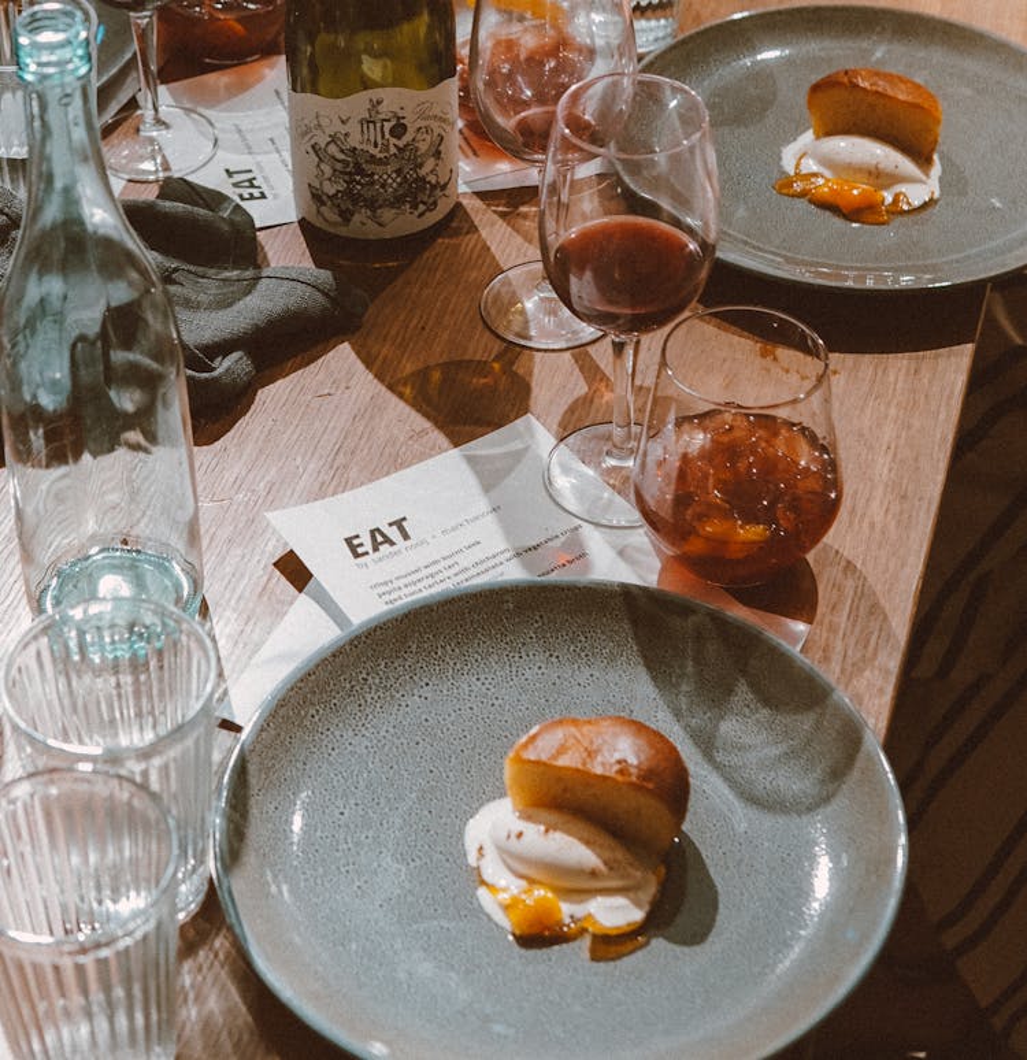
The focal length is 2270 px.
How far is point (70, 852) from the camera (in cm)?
71.5
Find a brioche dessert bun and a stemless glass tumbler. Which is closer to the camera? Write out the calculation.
Brioche dessert bun: at (604, 778), depth ≈ 76.8 cm
Stemless glass tumbler: at (738, 445), depth ≈ 87.5 cm
Comparison: 76.8 < 87.5
Answer: brioche dessert bun
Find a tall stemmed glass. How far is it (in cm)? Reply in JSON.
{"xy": [622, 251], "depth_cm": 90.0}
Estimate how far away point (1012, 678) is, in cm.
116.2
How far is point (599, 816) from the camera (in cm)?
77.8
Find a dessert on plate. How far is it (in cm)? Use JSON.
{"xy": [579, 831], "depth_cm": 77.3}
